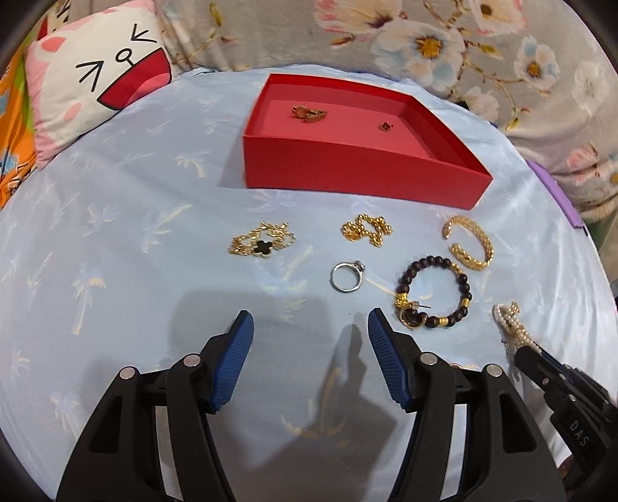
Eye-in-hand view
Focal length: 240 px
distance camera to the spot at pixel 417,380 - 6.7 cm
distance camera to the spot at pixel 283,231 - 16.8 cm
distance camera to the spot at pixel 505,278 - 17.1 cm
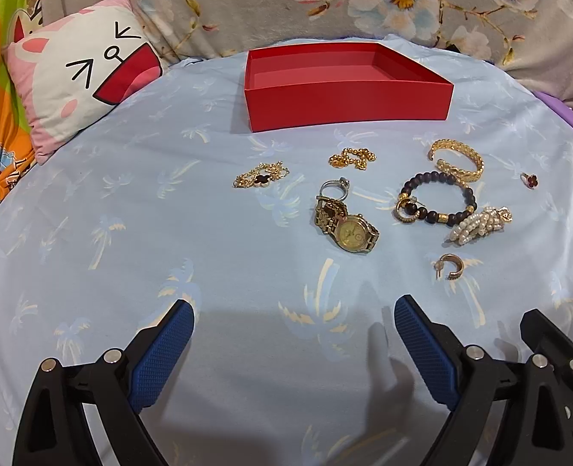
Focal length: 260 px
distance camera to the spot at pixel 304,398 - 10.5 cm
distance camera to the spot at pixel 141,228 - 18.6 cm
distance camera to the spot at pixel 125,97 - 42.8 cm
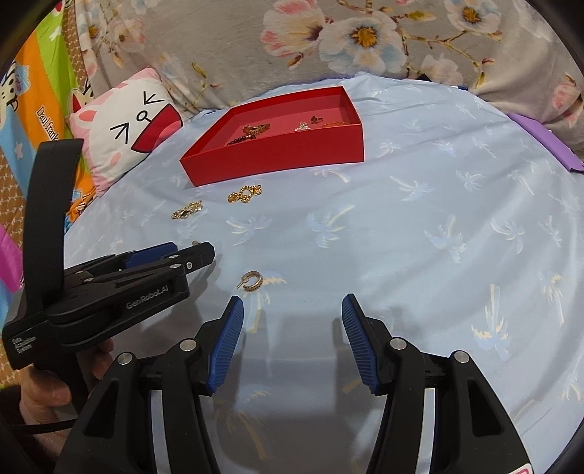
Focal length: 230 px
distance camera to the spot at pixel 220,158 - 26.6 cm
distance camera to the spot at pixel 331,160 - 25.6 cm
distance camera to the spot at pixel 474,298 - 11.9 cm
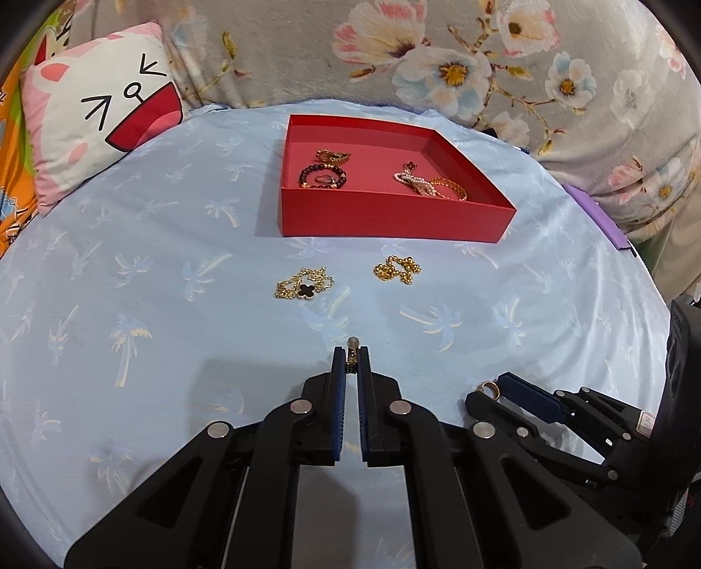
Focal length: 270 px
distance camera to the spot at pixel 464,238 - 26.9 cm
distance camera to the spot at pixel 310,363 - 16.1 cm
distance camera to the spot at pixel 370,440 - 6.6 cm
